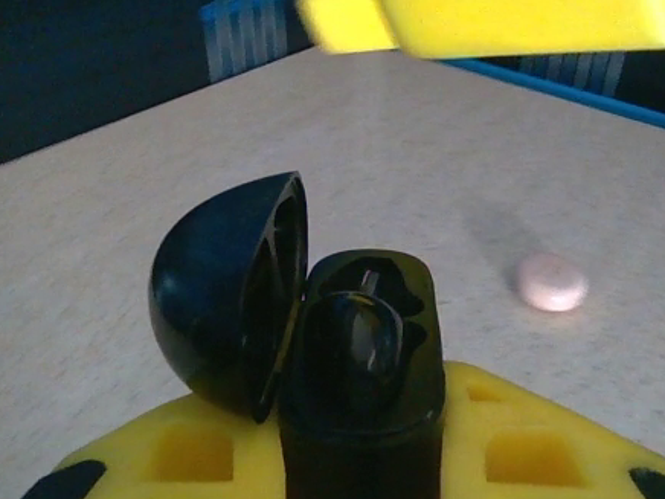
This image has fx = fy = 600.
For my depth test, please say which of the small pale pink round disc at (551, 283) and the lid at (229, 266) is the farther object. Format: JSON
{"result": "small pale pink round disc"}
